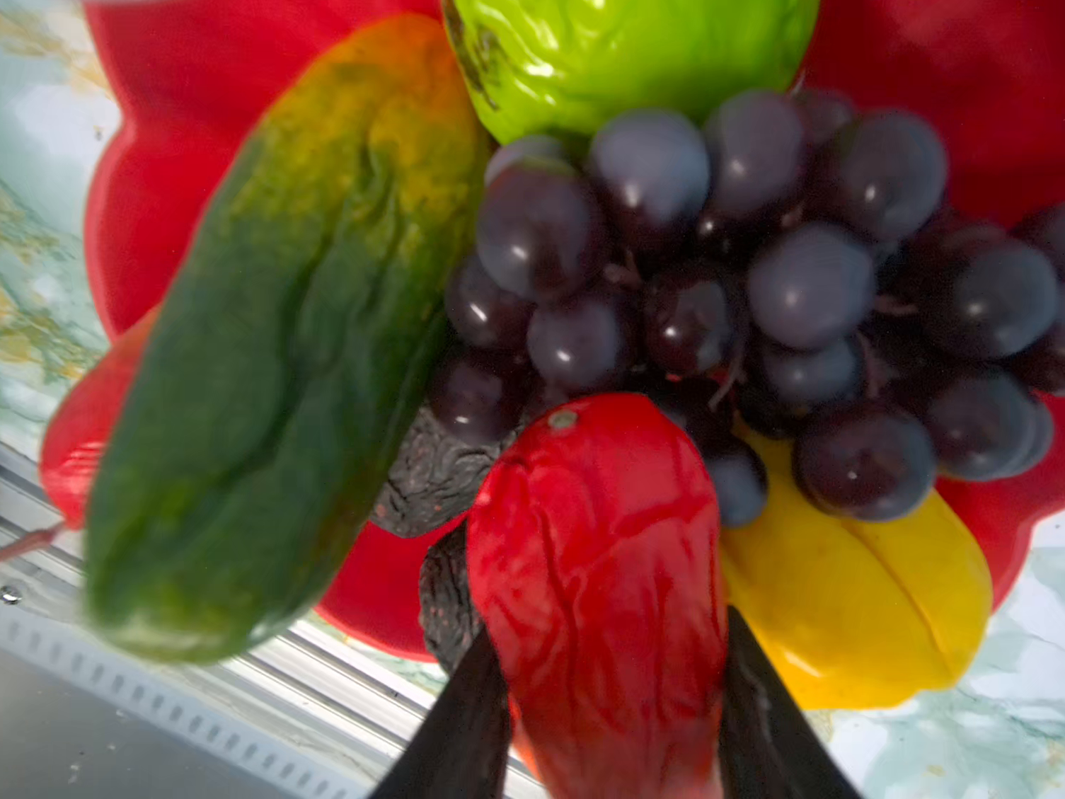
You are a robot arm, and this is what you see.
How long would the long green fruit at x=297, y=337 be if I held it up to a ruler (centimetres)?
12.1 cm.

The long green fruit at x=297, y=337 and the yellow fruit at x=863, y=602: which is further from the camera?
The yellow fruit.

